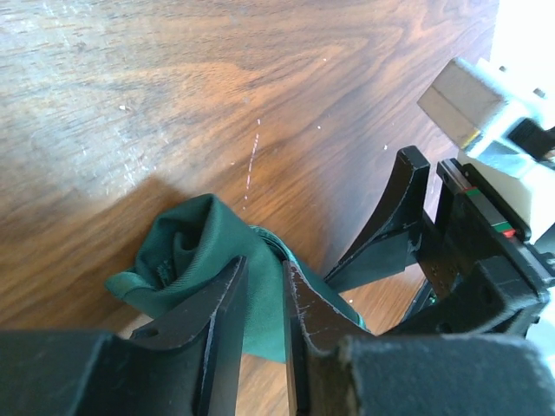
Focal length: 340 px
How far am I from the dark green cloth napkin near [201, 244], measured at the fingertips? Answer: 1.3 in
